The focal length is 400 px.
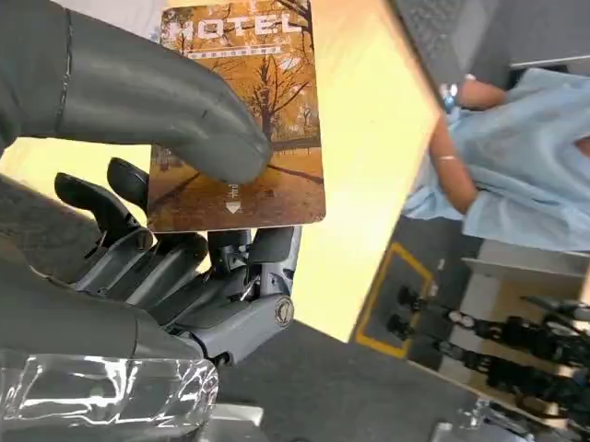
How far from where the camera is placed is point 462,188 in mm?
959

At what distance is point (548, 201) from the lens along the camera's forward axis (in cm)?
87.0

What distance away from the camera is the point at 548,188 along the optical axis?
0.876m

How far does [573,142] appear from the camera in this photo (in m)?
0.877

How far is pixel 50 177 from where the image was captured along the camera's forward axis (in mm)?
285

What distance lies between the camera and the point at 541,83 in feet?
3.250

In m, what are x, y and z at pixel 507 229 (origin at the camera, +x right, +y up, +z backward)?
(0.456, -0.019, -0.898)

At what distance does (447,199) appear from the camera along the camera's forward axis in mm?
1005

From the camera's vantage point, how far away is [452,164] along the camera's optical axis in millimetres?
967

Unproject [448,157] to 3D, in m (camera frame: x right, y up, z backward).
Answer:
(0.358, 0.150, -0.970)

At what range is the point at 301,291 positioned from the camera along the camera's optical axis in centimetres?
51.4
